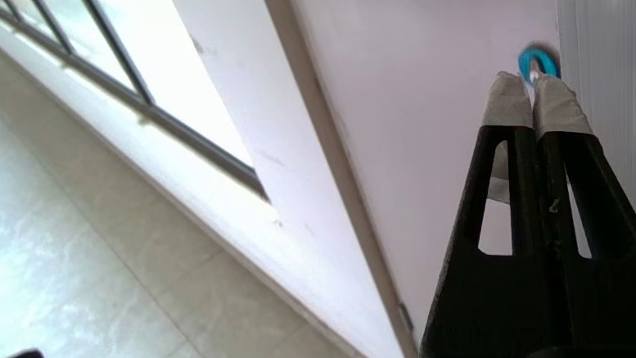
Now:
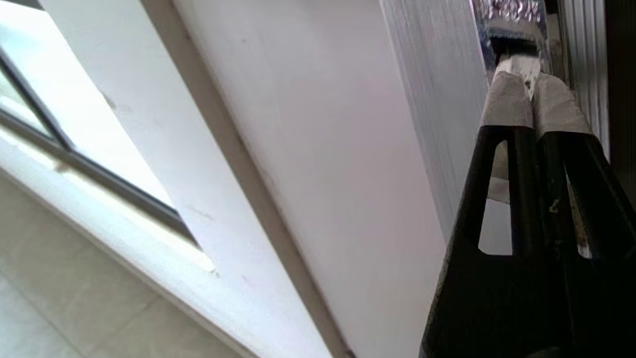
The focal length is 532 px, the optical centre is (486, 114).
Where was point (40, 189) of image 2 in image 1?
[120, 142]
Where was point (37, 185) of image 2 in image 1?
[118, 138]
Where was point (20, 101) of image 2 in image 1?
[114, 59]
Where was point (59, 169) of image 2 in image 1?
[141, 122]
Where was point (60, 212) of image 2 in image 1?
[138, 166]
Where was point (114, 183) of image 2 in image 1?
[189, 136]
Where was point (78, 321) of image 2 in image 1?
[149, 265]
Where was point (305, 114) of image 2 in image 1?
[385, 52]
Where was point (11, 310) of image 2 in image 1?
[92, 249]
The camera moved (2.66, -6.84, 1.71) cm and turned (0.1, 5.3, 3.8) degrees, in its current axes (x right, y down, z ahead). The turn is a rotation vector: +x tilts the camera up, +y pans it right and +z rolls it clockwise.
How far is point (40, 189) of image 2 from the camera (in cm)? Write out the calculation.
In image 1: (120, 142)
Lens distortion: too large to triangulate
Depth by eye: about 236.5 cm
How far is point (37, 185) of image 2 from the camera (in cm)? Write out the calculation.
In image 1: (118, 138)
Lens distortion: too large to triangulate
Depth by eye: about 237.1 cm
